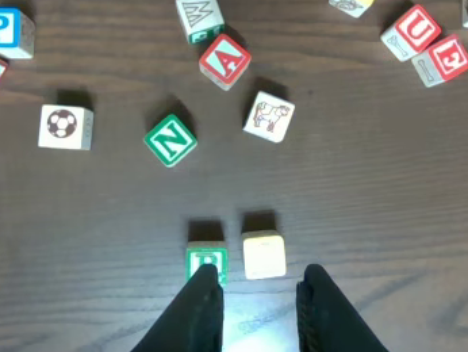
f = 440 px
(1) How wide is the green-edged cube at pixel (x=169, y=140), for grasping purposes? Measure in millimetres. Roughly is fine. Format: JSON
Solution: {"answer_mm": 29}
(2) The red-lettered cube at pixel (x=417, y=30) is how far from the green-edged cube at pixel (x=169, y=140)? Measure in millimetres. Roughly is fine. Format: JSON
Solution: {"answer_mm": 214}
